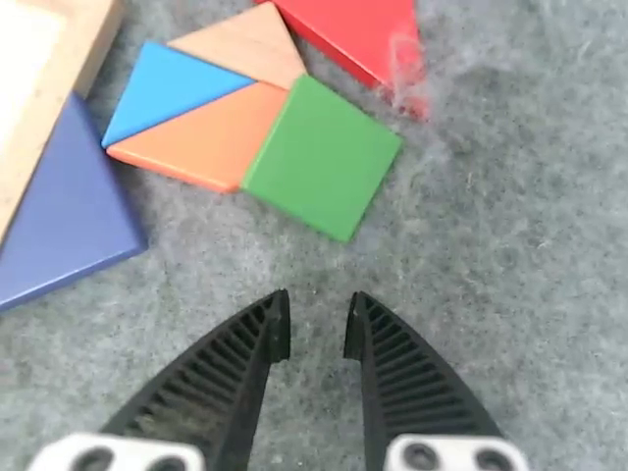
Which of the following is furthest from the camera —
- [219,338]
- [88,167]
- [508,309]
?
[508,309]

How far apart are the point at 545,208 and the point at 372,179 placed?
6.2cm

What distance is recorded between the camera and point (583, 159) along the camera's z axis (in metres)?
0.151

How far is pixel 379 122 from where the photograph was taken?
0.144 metres

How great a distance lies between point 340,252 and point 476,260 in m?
0.044

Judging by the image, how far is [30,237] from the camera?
12.0cm

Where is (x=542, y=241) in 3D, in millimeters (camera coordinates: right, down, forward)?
(72, 2, 147)

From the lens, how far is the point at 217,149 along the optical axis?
0.130 metres

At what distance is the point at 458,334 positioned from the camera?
0.462 feet

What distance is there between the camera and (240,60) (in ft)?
0.442

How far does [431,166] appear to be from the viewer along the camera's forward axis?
14.4cm

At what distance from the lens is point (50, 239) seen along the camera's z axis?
12.0cm

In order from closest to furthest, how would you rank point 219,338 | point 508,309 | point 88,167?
point 219,338 < point 88,167 < point 508,309

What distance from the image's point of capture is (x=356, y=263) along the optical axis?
139 mm

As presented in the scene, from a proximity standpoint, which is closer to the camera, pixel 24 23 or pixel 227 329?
pixel 227 329

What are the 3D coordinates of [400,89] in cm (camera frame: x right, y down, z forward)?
(2.5, -4.7, 14.3)

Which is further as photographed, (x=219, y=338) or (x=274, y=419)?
(x=274, y=419)

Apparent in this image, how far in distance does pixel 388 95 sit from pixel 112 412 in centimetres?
12.8

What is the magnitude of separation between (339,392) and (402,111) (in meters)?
0.092

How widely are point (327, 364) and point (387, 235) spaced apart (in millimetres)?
44

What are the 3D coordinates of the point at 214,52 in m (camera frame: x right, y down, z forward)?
(-0.033, -0.055, 0.134)

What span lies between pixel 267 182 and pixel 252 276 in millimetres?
31

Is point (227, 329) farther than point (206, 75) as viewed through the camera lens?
No
